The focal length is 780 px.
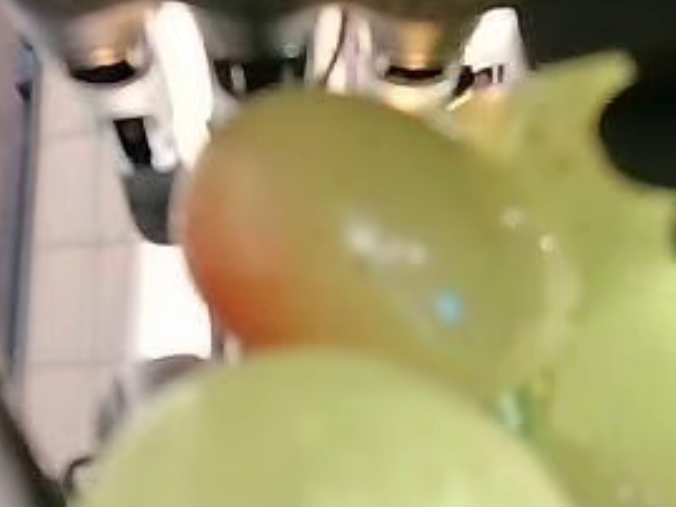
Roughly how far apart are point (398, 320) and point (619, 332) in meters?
0.03

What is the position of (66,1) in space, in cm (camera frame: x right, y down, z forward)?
(-2.8, -2.5, 9.0)

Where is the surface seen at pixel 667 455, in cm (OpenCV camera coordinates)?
(4.3, 2.6, 10.0)

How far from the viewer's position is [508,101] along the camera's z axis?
0.10 meters

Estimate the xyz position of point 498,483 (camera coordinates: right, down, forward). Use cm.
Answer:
(1.4, 2.0, 6.7)

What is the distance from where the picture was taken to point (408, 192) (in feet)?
0.30

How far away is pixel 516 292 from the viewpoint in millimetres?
92

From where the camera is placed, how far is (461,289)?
0.296ft

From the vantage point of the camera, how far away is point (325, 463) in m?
0.07

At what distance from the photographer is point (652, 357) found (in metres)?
0.10

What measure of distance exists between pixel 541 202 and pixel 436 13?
24 millimetres

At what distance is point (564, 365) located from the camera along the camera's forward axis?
0.10 meters

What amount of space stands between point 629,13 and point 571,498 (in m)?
0.06

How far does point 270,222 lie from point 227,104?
0.03 m

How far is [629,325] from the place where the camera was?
0.331ft

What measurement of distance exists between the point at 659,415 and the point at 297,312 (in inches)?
1.93

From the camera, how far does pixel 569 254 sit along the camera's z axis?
9.6cm
